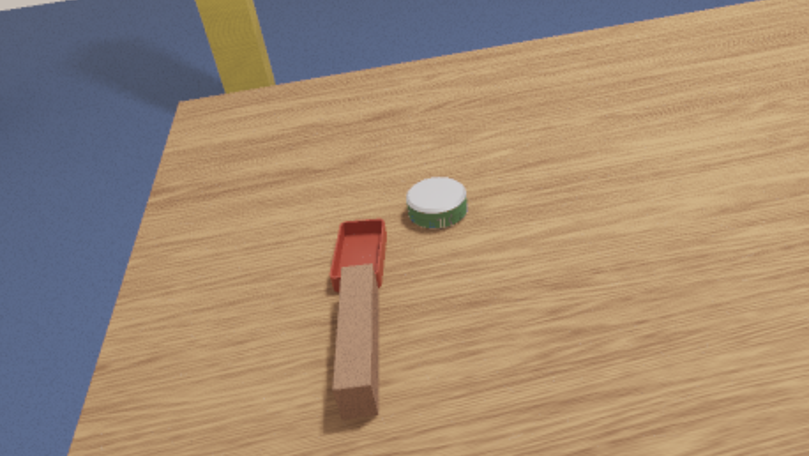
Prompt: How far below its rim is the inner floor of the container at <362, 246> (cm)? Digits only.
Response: 2

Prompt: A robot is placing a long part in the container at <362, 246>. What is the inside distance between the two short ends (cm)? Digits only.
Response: 11

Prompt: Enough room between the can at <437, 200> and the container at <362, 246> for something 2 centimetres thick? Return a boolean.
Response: True

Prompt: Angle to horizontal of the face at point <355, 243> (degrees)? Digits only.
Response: 2

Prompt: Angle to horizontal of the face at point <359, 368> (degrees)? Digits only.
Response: 0

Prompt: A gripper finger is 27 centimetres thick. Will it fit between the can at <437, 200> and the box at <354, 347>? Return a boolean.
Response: False

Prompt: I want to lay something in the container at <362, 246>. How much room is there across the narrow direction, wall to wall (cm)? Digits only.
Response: 6

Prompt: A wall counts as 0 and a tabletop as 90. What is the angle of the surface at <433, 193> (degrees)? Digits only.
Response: 90

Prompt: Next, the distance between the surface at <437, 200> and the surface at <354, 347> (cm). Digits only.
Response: 28

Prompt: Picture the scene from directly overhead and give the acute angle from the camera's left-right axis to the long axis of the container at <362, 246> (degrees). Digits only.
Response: 87

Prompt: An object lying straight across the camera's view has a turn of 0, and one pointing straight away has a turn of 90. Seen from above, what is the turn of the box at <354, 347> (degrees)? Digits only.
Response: 88

